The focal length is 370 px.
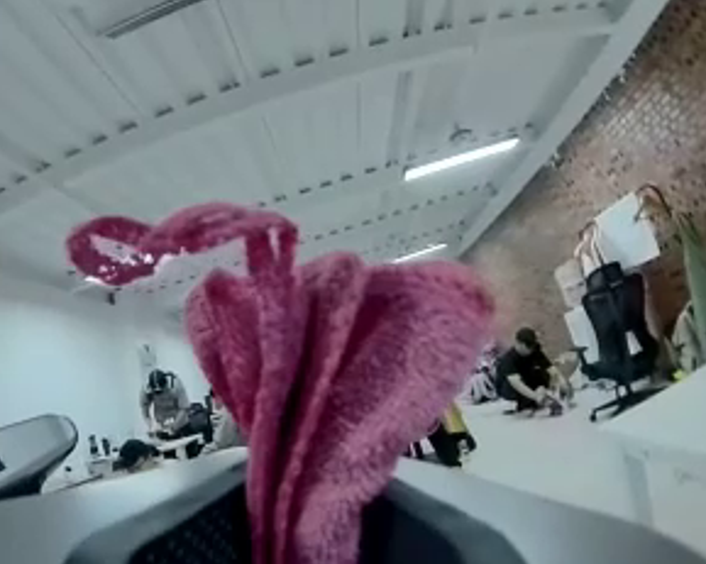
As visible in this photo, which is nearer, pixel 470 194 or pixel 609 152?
pixel 609 152

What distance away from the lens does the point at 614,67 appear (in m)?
2.44

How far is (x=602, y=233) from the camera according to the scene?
2.85 meters

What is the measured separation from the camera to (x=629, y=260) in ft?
8.61

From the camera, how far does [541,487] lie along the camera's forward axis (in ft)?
6.68

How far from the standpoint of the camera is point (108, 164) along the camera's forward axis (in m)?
2.09

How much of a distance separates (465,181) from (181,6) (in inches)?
174.76

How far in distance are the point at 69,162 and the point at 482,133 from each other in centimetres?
391.3

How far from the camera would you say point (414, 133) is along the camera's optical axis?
3.41 meters

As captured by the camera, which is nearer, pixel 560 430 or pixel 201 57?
pixel 201 57

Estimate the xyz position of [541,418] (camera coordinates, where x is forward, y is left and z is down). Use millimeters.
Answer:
(3388, -1859, 1335)

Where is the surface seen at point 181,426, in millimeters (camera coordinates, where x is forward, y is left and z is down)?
(3648, 1846, 1621)

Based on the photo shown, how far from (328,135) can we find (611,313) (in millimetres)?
2611

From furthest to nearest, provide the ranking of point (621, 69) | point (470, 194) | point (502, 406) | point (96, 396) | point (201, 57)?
point (470, 194) > point (502, 406) > point (96, 396) > point (621, 69) > point (201, 57)

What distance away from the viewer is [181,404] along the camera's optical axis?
3748 mm

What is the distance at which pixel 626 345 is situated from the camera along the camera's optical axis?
7.669 ft

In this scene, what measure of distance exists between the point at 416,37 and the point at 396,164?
5.744ft

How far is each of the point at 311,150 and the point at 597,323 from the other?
2672 millimetres

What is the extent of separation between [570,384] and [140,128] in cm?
464.5

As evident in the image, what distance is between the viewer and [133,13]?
1162mm

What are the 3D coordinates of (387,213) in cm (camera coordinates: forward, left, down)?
(526.2, -50.3, -98.1)

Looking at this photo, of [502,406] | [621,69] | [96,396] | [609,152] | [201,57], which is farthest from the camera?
[502,406]

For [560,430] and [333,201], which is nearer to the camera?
[560,430]
